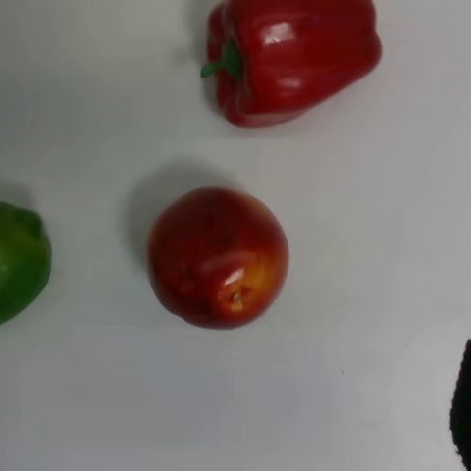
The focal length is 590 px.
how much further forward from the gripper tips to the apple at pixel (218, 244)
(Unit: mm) Looks like 165 mm.
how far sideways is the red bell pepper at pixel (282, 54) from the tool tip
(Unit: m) Maybe 0.036 m right.
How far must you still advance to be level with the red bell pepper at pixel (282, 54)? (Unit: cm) 19.5 cm in the pointing direction.
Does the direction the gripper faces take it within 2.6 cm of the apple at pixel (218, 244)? No.
